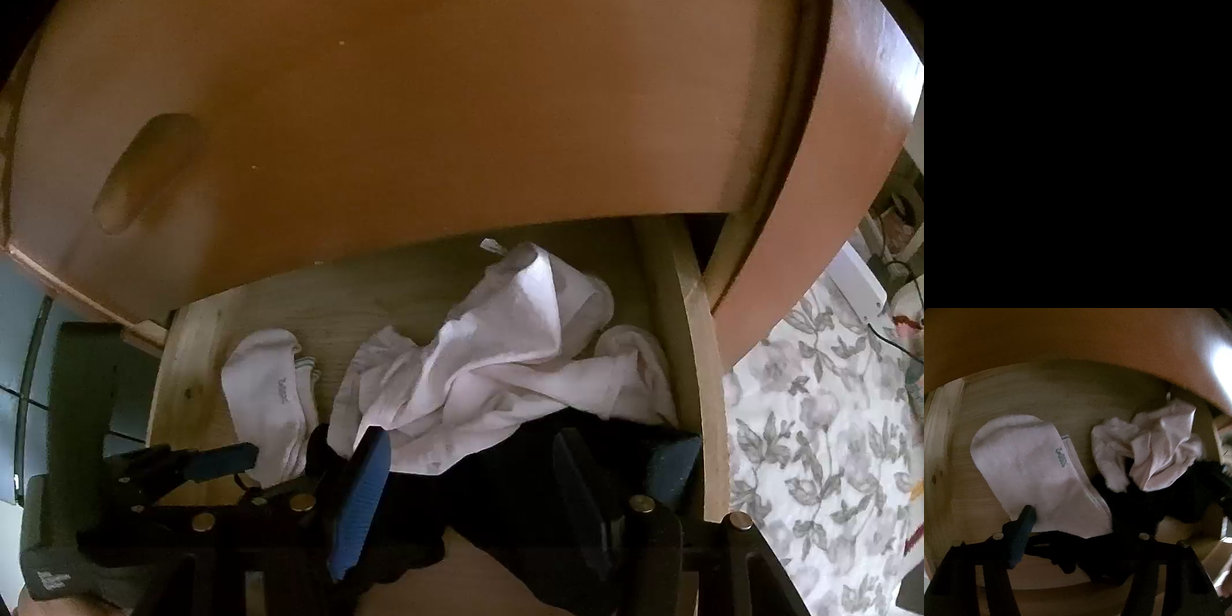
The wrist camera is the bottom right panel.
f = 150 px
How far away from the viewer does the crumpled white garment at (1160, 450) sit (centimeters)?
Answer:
I'd estimate 13.4 centimeters.
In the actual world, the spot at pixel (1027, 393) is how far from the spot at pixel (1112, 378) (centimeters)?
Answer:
Straight line: 12.0 centimeters.
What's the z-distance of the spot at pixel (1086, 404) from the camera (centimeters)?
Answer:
Close to 17.7 centimeters.
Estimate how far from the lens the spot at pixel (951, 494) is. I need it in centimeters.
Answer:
11.5 centimeters.
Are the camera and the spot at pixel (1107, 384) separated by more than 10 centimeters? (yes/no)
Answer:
yes
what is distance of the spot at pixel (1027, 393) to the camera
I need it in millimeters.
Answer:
162 millimeters or so.
